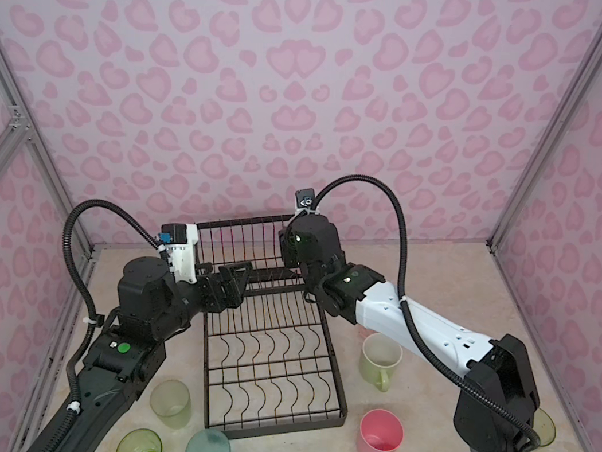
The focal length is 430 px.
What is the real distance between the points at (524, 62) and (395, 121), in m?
0.270
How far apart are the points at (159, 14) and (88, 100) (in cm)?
24.5
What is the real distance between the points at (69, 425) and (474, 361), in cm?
46.4
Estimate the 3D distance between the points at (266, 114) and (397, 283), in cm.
55.6
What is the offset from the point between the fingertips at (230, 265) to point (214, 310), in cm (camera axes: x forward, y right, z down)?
-8.2, -1.6, 7.2
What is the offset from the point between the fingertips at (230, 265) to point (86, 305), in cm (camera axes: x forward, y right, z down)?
-15.5, -18.1, 6.0
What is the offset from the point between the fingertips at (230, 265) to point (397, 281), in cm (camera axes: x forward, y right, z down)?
-12.2, 25.1, 2.8
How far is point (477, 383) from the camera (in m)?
0.481
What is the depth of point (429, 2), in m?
0.812
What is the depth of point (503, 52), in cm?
87.0
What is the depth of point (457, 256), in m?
1.213
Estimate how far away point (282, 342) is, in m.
1.014
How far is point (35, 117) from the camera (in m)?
0.959
